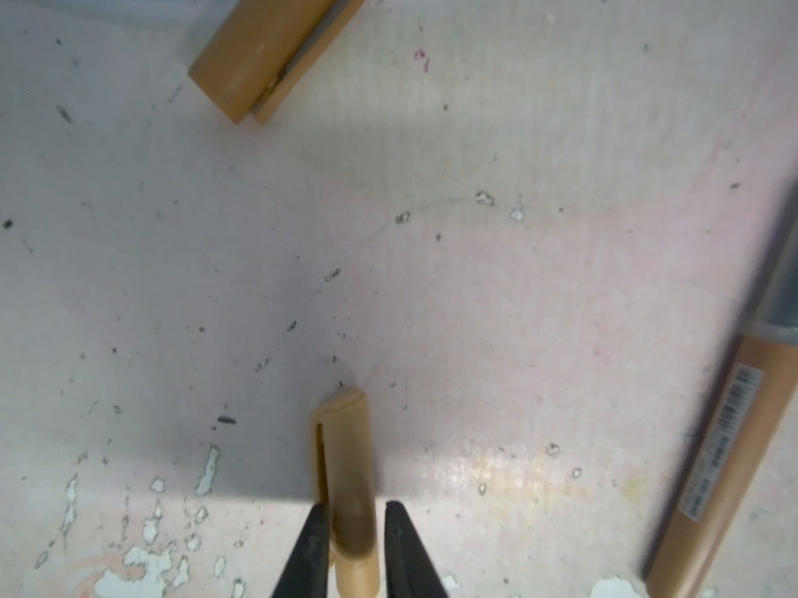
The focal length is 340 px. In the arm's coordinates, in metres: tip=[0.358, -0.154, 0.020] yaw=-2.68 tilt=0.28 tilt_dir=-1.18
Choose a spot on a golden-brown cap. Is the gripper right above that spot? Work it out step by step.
Golden-brown cap: at (344, 445)
Spot straight below the gripper: (357, 507)
Gap right in the picture: about -0.003 m
Gap up in the picture: about 0.018 m
Picture right, in the arm's axes = (cos(yaw), sin(yaw)) = (cos(-2.68), sin(-2.68)) = (-0.895, -0.445)
Picture up, in the arm's axes = (-sin(yaw), cos(yaw)) = (0.445, -0.895)
Move = gap right * picture right + gap up * picture up = -0.003 * (-0.895, -0.445) + 0.018 * (0.445, -0.895) = (0.011, -0.015) m
Target = tip + move = (0.358, -0.154) + (0.011, -0.015) = (0.369, -0.169) m
Distance to move = sqrt(0.011^2 + (-0.015)^2) = 0.019 m
Lined up (within 0.02 m)? 0.019 < 0.02, so yes
